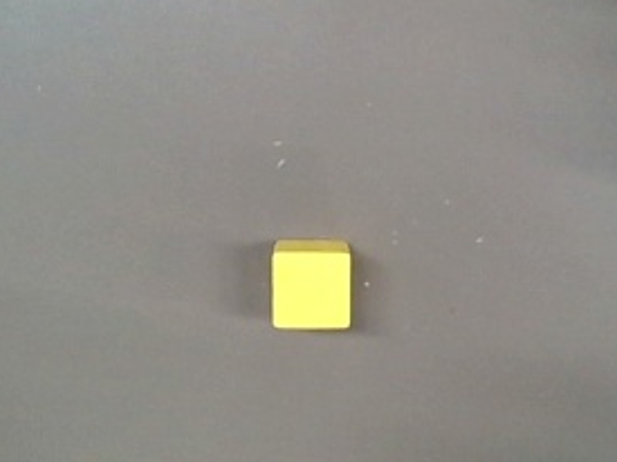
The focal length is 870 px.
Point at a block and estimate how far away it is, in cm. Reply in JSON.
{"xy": [308, 265], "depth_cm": 55.1}
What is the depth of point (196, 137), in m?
0.595
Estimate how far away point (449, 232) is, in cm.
60.5
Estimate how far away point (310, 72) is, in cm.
59.4
